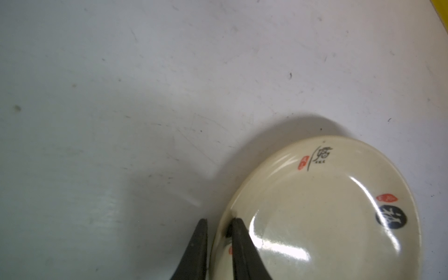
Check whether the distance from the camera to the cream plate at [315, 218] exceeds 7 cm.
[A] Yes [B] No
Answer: [A] Yes
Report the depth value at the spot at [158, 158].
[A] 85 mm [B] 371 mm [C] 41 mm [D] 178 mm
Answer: [A] 85 mm
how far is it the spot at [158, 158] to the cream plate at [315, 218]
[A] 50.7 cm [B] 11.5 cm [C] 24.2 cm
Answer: [B] 11.5 cm
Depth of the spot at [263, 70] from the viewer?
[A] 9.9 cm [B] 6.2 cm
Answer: [A] 9.9 cm
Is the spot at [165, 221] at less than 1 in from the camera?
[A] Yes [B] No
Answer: [B] No
